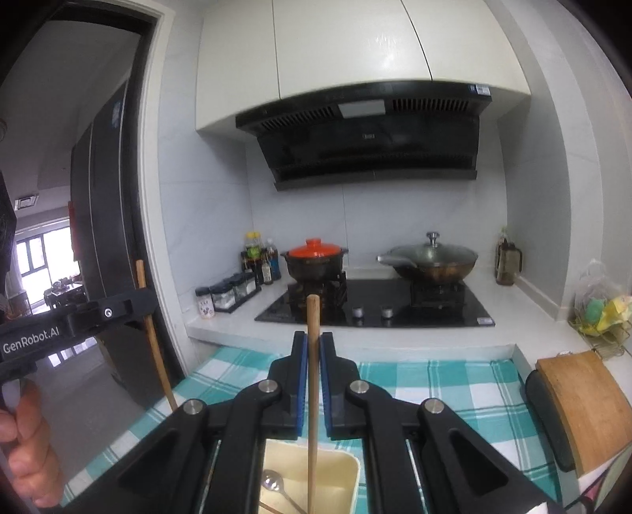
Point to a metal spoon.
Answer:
(272,482)

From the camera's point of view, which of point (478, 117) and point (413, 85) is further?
point (478, 117)

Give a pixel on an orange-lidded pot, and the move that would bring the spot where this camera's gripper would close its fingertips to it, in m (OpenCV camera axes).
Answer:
[315,258], offset (0.012, -0.086, 0.688)

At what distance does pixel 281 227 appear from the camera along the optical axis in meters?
1.204

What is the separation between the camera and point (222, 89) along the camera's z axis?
2.293 ft

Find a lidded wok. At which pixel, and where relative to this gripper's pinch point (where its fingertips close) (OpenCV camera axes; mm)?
(431, 258), offset (362, -81, 546)

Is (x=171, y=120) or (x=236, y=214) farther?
(x=236, y=214)

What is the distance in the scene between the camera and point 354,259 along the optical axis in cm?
114.3

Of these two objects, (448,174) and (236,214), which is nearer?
(448,174)

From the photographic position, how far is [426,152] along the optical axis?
0.775m

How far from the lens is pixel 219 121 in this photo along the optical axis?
75.5 cm

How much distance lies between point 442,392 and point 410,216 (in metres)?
0.780

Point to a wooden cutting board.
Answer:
(581, 403)

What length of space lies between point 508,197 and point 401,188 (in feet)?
1.725

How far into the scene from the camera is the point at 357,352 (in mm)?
594

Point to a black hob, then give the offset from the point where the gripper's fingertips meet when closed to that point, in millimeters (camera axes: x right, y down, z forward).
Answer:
(375, 308), offset (209, 79, 648)

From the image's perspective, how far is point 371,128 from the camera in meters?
0.771

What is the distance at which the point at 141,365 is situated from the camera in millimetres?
915

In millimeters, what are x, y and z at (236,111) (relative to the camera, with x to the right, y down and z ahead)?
(-276, -589, 712)

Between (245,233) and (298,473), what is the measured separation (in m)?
1.072

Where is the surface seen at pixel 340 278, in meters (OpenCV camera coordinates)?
(0.112, 0.018, 0.935)

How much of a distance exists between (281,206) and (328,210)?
240mm
